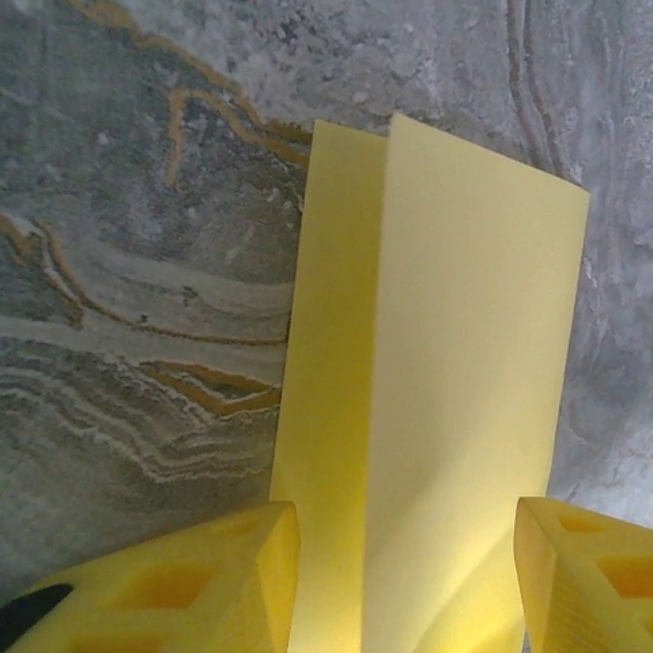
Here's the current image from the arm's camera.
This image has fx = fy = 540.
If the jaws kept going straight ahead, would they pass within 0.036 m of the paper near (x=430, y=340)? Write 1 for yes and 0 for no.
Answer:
1
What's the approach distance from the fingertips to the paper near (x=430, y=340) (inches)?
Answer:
Close to 1.0 in.
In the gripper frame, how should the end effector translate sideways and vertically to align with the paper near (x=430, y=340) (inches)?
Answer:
Go 0.2 in to the right and 1.0 in up.
